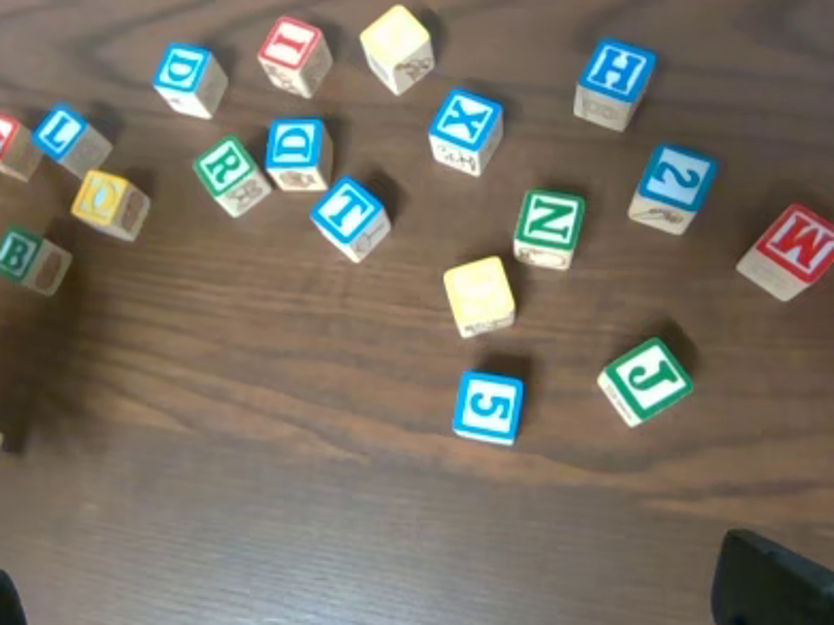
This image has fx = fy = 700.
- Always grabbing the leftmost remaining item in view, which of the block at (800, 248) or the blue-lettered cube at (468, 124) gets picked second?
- The block.
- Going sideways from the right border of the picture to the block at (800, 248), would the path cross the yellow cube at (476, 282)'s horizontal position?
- No.
